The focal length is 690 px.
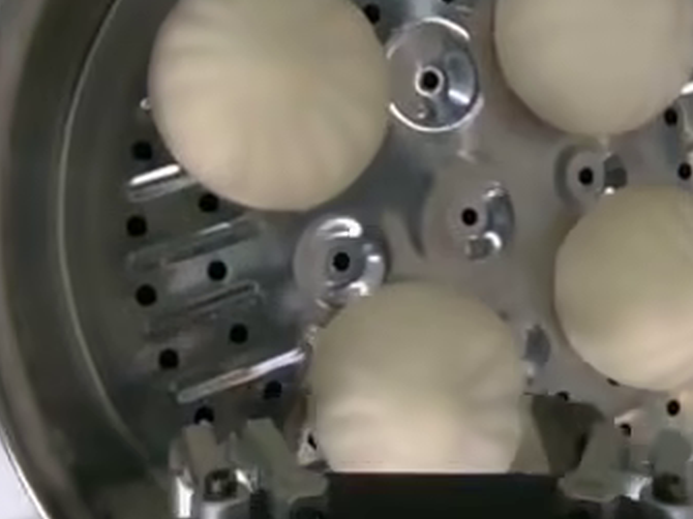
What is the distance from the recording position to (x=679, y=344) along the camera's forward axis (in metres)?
0.235

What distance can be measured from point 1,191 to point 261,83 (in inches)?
2.83

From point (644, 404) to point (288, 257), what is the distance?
160 mm

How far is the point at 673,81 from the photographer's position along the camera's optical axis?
9.15 inches

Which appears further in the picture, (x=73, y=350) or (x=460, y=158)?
(x=460, y=158)

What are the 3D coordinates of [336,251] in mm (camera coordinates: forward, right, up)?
(245, -3, 3)

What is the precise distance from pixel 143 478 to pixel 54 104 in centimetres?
12.5

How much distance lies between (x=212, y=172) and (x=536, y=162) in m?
0.125

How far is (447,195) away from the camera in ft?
0.829

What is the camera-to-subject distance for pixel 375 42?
21.2cm

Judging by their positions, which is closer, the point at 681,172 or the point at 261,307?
the point at 261,307

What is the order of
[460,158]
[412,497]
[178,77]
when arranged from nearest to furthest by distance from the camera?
[412,497]
[178,77]
[460,158]

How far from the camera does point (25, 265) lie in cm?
18.0

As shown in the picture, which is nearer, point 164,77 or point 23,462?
point 23,462

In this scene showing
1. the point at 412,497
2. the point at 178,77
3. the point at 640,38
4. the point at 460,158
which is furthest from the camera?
the point at 460,158

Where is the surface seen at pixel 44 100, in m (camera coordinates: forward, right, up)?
(0.186, -0.080, 0.042)

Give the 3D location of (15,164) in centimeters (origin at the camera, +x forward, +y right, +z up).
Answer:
(17.4, -8.1, 2.3)

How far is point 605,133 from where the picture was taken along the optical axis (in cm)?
24.5

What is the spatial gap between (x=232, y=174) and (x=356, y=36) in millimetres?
56

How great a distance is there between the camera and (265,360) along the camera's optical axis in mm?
244

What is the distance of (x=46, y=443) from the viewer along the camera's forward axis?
16.8 centimetres

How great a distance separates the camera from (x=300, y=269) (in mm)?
243

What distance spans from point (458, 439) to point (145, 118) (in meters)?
0.150
